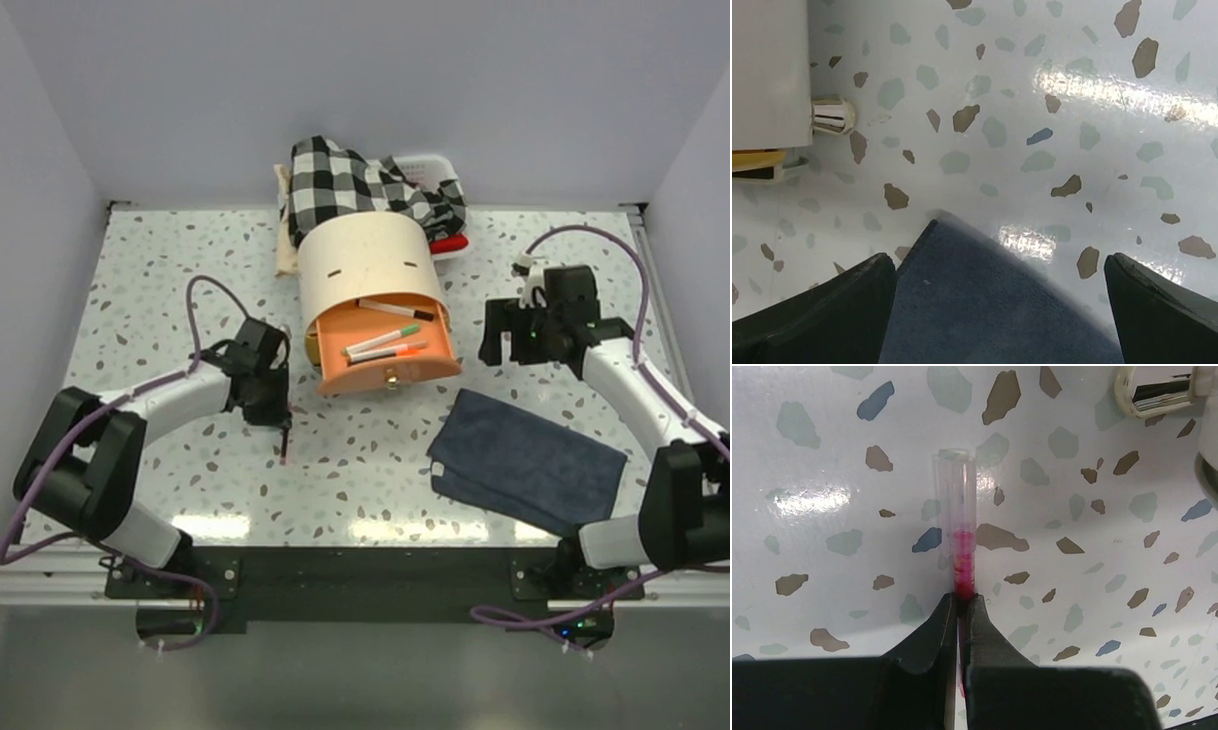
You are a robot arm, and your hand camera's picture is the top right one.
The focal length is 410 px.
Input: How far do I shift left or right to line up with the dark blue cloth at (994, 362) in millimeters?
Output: Left by 4 mm
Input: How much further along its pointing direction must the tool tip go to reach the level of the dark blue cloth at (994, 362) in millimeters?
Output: 11 mm
